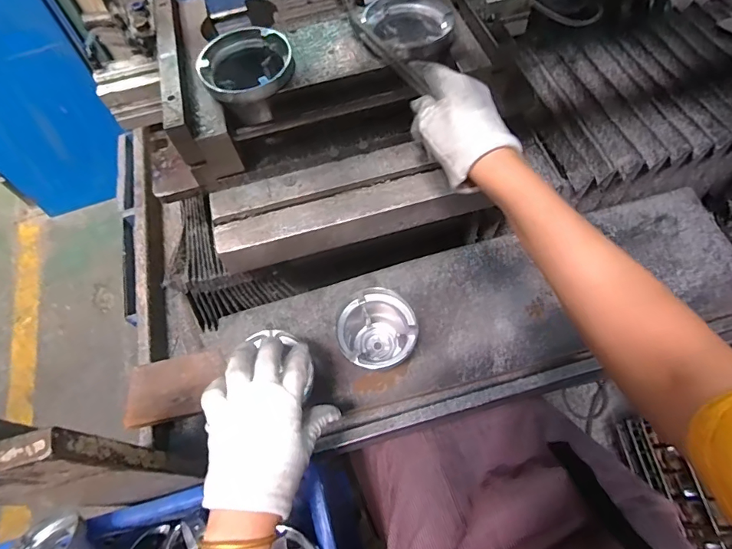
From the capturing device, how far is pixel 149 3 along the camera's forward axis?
0.488 metres

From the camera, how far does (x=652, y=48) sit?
0.662m

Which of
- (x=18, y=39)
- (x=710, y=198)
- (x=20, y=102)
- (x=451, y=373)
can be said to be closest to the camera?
(x=451, y=373)

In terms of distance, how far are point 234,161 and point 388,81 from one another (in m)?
0.179

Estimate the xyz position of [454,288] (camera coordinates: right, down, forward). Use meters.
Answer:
(0.119, 0.019, 0.586)

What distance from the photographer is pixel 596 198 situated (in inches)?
24.04

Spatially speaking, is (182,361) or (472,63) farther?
(182,361)

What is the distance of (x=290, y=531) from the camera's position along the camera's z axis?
432 mm

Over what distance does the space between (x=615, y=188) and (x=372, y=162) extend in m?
0.359

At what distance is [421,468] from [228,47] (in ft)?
1.941

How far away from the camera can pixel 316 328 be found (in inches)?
22.42

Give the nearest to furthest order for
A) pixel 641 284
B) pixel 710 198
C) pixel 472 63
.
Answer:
1. pixel 641 284
2. pixel 472 63
3. pixel 710 198

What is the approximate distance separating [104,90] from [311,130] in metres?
0.213

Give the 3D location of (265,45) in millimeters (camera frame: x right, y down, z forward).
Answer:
(-105, -239, 456)

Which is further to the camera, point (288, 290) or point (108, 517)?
point (288, 290)

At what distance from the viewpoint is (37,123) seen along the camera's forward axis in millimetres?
1267

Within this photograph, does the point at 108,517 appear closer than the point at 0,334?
Yes

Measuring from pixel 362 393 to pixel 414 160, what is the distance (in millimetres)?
281

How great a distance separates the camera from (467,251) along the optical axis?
0.609m

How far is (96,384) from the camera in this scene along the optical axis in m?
1.255

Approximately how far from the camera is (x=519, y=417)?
723 millimetres

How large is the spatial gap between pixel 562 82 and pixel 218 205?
51.5 cm

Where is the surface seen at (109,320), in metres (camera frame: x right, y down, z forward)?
(-0.796, 0.142, 1.355)
